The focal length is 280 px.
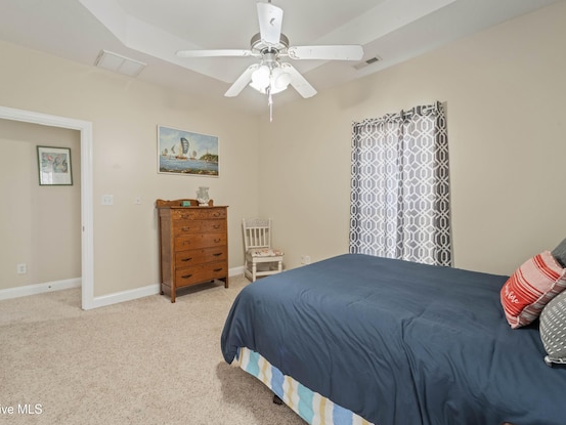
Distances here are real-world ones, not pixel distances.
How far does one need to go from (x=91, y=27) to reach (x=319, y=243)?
332cm

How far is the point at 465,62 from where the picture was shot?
2587 mm

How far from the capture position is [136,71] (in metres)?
3.13

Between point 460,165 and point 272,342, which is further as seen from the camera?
point 460,165

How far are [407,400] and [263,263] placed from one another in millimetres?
3469

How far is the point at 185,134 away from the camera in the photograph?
3.85 m

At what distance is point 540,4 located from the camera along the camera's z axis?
7.07 feet

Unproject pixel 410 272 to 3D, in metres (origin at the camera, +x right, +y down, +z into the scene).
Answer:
(0.95, 0.45, 2.11)

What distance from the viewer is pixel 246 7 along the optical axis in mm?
2511

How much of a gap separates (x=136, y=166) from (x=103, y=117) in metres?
0.63

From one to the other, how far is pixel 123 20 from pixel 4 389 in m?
3.07

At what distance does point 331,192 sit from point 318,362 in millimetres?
2572

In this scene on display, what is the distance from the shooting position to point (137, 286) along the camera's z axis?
137 inches

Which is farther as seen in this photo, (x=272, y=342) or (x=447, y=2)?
(x=447, y=2)

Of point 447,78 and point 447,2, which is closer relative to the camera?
point 447,2

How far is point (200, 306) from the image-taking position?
10.5 ft

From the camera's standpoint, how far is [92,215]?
121 inches

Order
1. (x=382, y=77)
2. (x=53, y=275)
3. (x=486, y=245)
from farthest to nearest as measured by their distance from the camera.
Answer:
(x=53, y=275) → (x=382, y=77) → (x=486, y=245)

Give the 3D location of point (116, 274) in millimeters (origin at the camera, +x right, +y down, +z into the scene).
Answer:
(-1994, 742, 3286)

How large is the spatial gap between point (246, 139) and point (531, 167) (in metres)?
3.60

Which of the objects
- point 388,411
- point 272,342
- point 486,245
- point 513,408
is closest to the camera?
point 513,408

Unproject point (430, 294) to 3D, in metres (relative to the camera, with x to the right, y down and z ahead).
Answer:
(0.85, 0.47, 1.64)

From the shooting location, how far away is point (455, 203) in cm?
268
